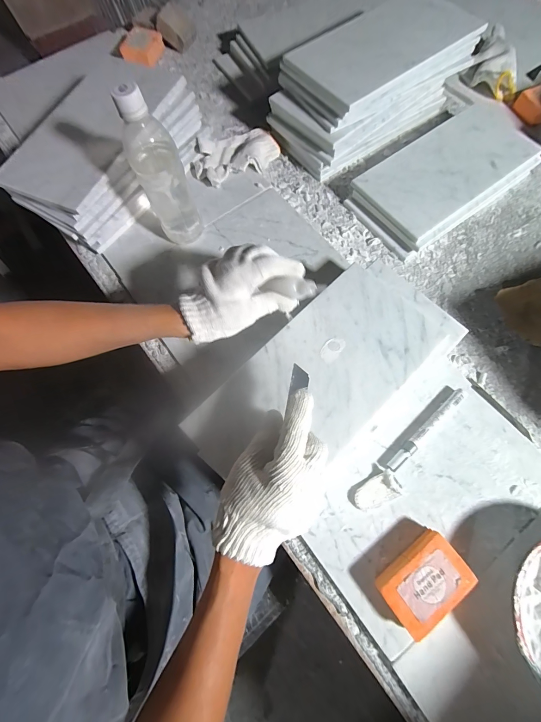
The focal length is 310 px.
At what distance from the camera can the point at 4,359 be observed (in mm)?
311

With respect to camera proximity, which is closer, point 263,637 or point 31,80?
point 31,80

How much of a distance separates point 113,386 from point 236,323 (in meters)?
0.396

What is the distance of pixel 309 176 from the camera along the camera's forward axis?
568mm

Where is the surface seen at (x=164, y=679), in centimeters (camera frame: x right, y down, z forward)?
(-8.3, 25.3, 24.7)

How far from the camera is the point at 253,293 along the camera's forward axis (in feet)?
1.149

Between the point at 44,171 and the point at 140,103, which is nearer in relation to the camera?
the point at 140,103

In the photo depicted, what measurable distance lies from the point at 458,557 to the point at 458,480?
0.287ft

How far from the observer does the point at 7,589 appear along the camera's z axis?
0.555 ft

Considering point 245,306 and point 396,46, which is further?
point 396,46

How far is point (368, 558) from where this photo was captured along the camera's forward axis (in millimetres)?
359

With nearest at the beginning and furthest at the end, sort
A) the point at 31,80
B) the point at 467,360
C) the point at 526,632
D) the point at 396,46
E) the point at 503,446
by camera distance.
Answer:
the point at 526,632 → the point at 503,446 → the point at 467,360 → the point at 396,46 → the point at 31,80

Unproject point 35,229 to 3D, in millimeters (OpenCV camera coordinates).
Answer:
(-959, -538, 1299)

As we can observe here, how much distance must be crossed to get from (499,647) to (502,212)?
2.051 ft

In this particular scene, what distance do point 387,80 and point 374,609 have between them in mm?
714

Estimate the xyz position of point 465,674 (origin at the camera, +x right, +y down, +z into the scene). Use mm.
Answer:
(209, 335, 323)

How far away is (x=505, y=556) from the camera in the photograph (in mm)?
355

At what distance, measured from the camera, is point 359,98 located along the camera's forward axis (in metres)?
0.448

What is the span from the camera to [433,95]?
0.581m

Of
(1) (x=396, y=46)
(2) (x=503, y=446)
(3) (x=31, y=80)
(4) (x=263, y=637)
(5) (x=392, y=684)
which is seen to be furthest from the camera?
(4) (x=263, y=637)

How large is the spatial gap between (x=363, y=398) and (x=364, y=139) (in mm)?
480

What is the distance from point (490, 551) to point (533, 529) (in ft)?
0.204

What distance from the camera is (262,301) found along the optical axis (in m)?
0.353
